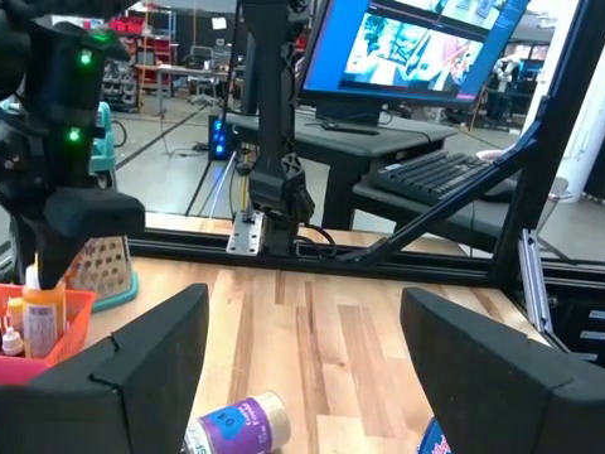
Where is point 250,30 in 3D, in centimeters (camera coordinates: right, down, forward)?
(-6.6, -24.6, 50.9)

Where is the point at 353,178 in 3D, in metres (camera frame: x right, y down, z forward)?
(0.111, -0.108, 0.922)

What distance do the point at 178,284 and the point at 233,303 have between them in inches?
3.57

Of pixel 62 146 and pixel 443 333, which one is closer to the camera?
pixel 443 333

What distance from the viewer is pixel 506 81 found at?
4.612 metres

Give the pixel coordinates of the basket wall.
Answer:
[69,309]

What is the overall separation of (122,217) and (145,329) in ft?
0.789

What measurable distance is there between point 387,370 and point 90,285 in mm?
370

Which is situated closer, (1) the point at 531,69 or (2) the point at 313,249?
(2) the point at 313,249

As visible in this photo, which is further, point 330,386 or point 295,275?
point 295,275

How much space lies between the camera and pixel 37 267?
33.0 centimetres

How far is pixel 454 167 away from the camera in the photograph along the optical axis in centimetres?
102.9

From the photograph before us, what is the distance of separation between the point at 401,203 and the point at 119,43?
25.27 inches

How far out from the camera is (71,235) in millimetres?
266

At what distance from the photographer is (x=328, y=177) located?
0.954 metres

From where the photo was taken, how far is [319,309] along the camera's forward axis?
1.842 ft

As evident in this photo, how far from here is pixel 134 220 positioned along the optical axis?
0.300 metres

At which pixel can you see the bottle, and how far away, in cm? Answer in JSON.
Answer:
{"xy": [42, 314], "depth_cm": 34.8}

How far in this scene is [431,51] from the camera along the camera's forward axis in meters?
1.042
